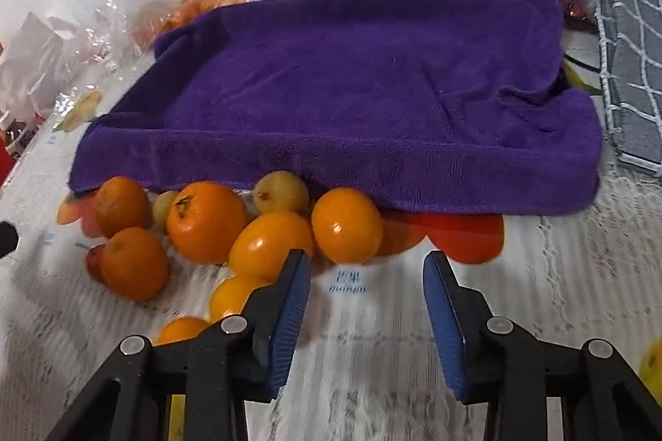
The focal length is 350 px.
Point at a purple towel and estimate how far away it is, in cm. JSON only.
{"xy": [436, 102], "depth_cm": 21.9}
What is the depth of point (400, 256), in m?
0.161
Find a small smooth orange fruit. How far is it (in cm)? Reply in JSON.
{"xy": [348, 229], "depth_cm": 14.9}
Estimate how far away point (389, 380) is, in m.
0.122
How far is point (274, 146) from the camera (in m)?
0.170
